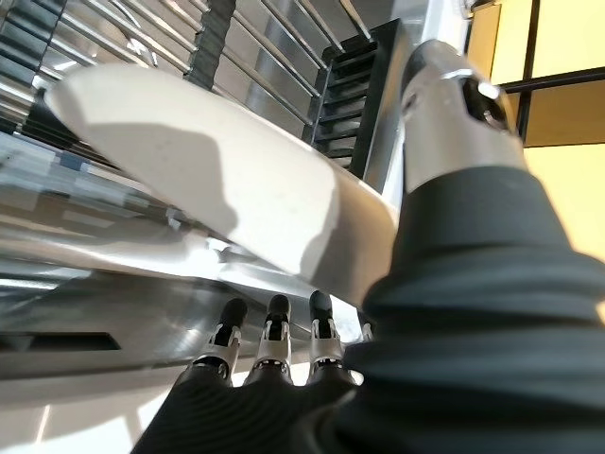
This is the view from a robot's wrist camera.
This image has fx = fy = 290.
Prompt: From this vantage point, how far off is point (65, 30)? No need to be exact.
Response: Point (65, 30) sits 152 mm from the camera.

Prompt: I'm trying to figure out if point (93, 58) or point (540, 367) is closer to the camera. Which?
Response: Looking at point (93, 58) and point (540, 367), what sits nearer the lens is point (540, 367).

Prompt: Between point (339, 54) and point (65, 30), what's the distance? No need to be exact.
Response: The direct distance between point (339, 54) and point (65, 30) works out to 217 mm.

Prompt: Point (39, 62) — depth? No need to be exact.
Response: Point (39, 62) lies at roughly 144 mm from the camera.

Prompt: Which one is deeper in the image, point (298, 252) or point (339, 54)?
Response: When point (339, 54) and point (298, 252) are compared by camera distance, the farther is point (339, 54).

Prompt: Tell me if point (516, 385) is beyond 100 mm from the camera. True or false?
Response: False

